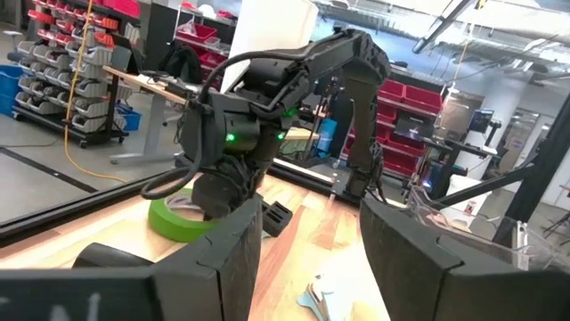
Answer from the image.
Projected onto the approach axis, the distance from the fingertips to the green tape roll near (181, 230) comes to 0.249 m.
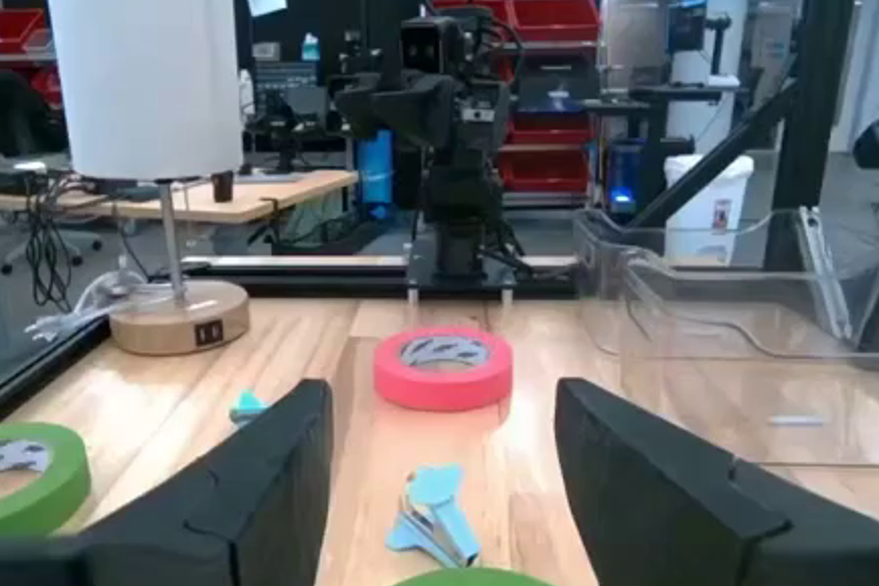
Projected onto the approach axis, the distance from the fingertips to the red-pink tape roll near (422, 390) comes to 0.360 m.
